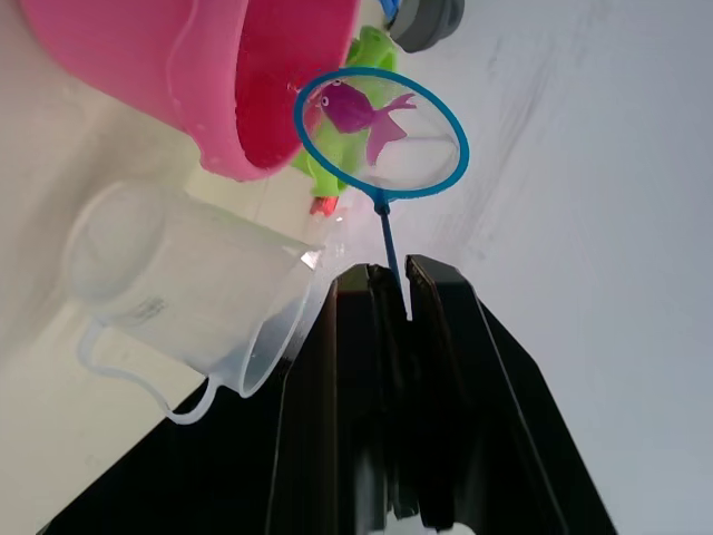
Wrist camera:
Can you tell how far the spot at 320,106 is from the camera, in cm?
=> 16.9
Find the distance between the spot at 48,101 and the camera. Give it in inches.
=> 6.8
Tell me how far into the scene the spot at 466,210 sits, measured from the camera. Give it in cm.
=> 72.0
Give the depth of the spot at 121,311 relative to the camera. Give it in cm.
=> 22.6
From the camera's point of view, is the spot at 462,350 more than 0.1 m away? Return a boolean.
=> false
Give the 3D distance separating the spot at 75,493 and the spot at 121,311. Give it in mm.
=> 198
